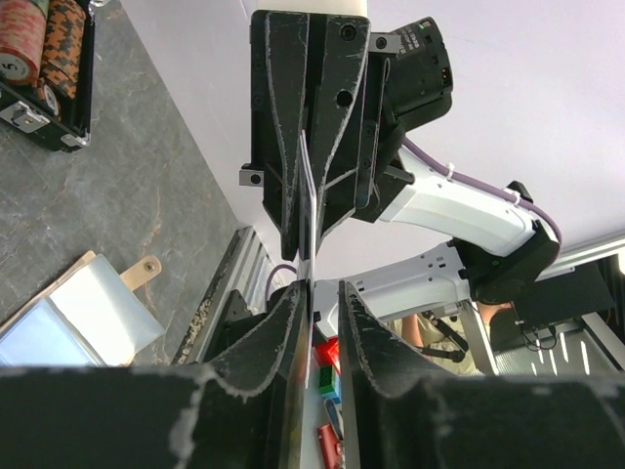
Depth reading at pixel (57,277)? (in millimetres) -> 371 mm
Figure out whether pixel (460,102) or pixel (26,352) is nearer the camera. -> Pixel (26,352)
Where along the depth axis is pixel (98,242), counting from the camera? (in millimetres) -> 434 mm
If you measured straight from pixel (49,188) to pixel (482,362) with a ruler, what would you get? (in millimetres) -> 1118 mm
Which sits closer to the camera, pixel (49,188) or pixel (482,362), in this frame? -> Pixel (49,188)
Depth reading at pixel (49,64)? (in millimetres) -> 401 mm
What's the as-the-crow-flies distance from pixel (26,352) to pixel (49,64)? (in millimetres) -> 262 mm
